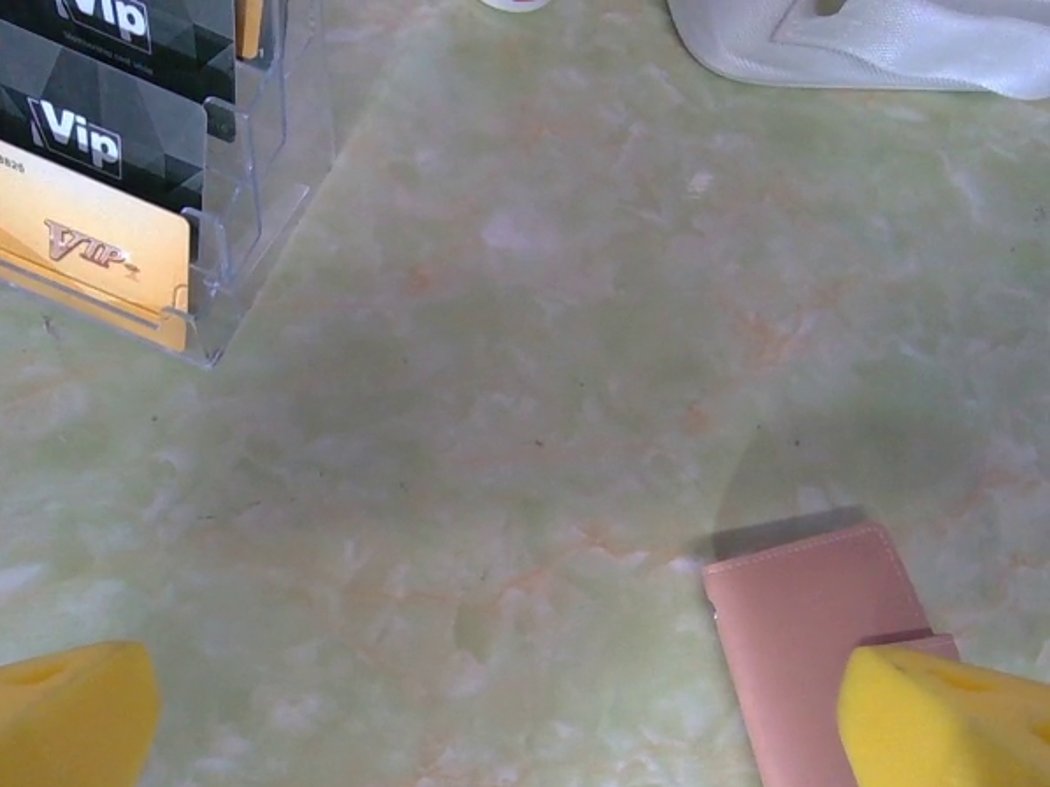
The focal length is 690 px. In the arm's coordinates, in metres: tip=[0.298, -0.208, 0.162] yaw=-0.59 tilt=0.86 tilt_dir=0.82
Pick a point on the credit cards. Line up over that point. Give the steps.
Credit cards: at (76, 231)
Where the gripper would land: (420, 649)
Gap right in the image ≈ -0.120 m
Gap up in the image ≈ 0.127 m
Image right, in the arm's axes = (cos(yaw), sin(yaw)) = (cos(-0.59), sin(-0.59)) = (0.831, -0.556)
Image up, in the arm's axes = (-sin(yaw), cos(yaw)) = (0.556, 0.831)
Move = gap right * image right + gap up * image up = -0.120 * (0.831, -0.556) + 0.127 * (0.556, 0.831) = (-0.029, 0.172) m
New position = tip + move = (0.298, -0.208) + (-0.029, 0.172) = (0.269, -0.036) m
Distance to move = sqrt((-0.029)^2 + 0.172^2) = 0.174 m
Lined up to begin with (within 0.02 m)? 0.174 >= 0.02, so no
